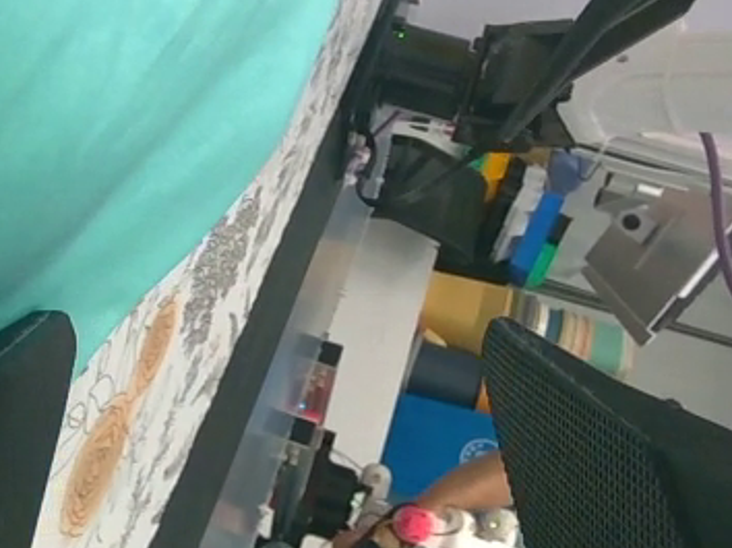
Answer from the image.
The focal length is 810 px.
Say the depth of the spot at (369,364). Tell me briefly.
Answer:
Close to 279.9 cm.
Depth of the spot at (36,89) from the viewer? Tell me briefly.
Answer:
That's 8.8 cm.
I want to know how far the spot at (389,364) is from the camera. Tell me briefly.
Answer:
Roughly 281.2 cm.
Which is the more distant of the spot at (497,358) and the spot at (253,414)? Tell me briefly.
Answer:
The spot at (253,414), by depth.
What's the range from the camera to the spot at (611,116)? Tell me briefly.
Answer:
53.2 cm.
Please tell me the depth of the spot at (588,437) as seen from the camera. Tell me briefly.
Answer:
Looks like 10.3 cm.
